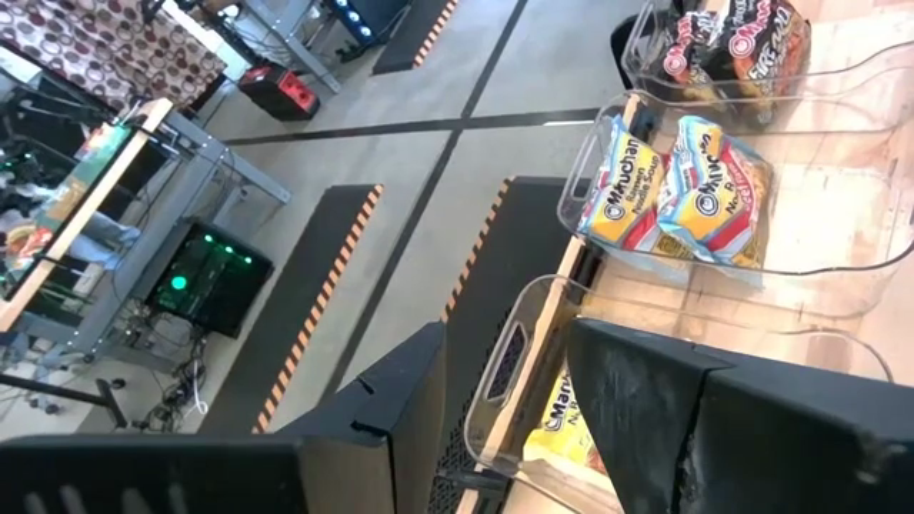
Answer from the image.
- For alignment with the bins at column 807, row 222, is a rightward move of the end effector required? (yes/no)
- Yes
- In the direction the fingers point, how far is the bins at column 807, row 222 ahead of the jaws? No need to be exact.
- 0.31 metres forward.
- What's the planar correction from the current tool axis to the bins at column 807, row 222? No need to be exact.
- 0.30 metres right; 0.05 metres down.
